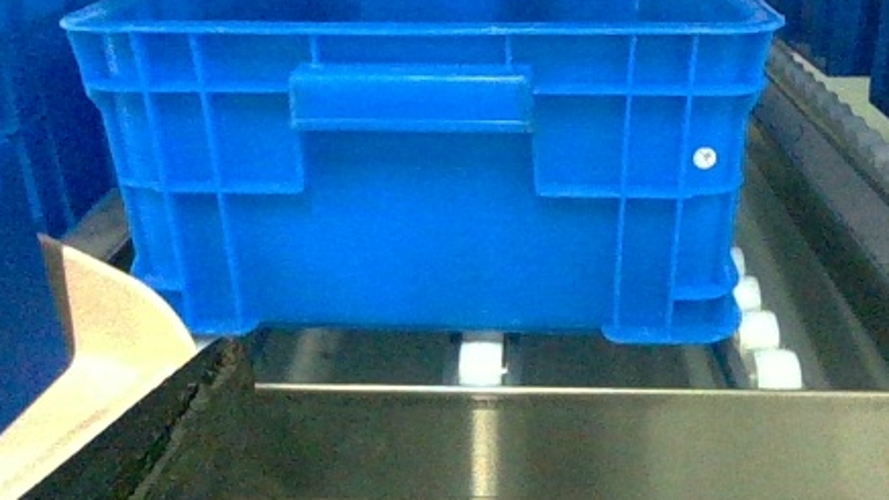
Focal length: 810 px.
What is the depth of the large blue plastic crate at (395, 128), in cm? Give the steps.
Physical span: about 29.5 cm
Endpoints: (107, 123), (743, 135)
Apparent span = sqrt((743 - 107)^2 + (135 - 123)^2) = 636 px
Distance = focal length * physical span / apparent span = 810 * 29.5 / 636 = 37.6 cm
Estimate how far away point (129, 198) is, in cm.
39.1
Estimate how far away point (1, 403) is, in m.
0.243
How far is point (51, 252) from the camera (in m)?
0.266
